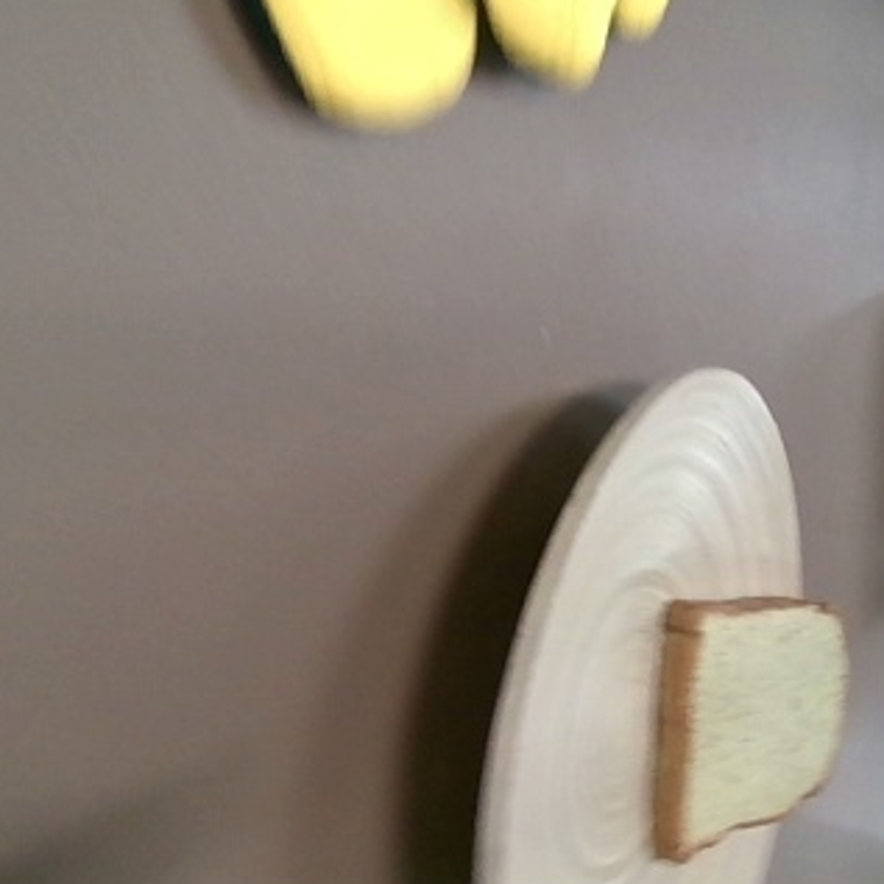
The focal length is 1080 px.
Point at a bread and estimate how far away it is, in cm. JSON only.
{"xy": [751, 665], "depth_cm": 47.7}
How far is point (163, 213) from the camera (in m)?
0.235
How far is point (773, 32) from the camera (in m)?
0.560
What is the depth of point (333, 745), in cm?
30.6
